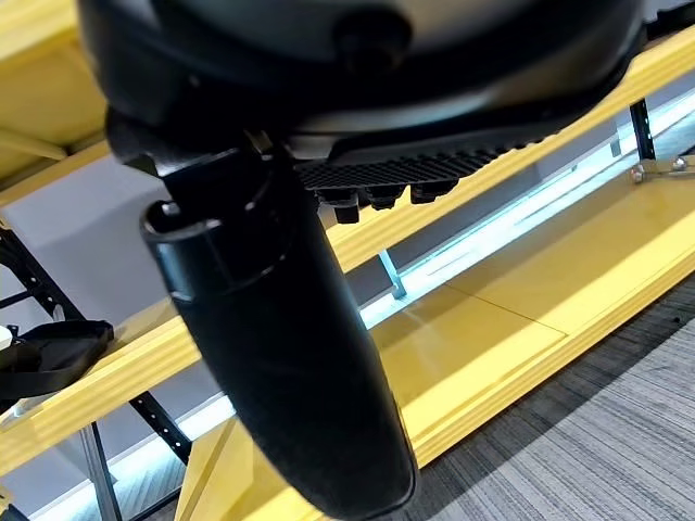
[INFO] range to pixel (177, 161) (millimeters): 61
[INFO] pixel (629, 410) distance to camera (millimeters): 602
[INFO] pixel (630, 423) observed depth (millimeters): 582
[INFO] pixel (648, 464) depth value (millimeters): 516
